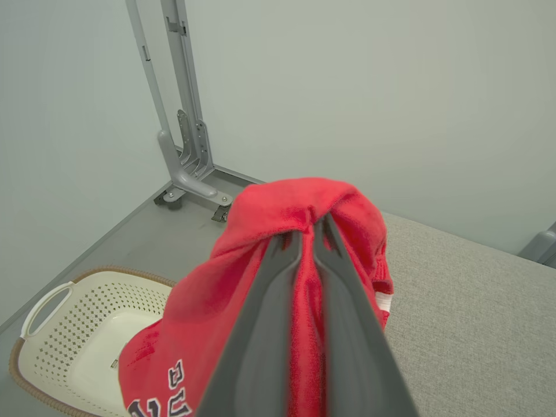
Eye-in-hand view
Operator: Please tell me the depth of the cream laundry basket seen at (43, 301) as seen from the camera. (in centimetres)
Robot: 53.6 cm.
Operator: how far away is the cream laundry basket seen at (43, 301) from the surface at (461, 106)
(in centimetres)
Robot: roughly 87.4 cm
Operator: So how far away from us is the surface at (52, 199) in this picture (centimetres)?
Robot: The depth is 59.5 cm.
Operator: The surface at (52, 199) to the surface at (472, 70), how far (centimetres)?
Robot: I get 85.3 cm.
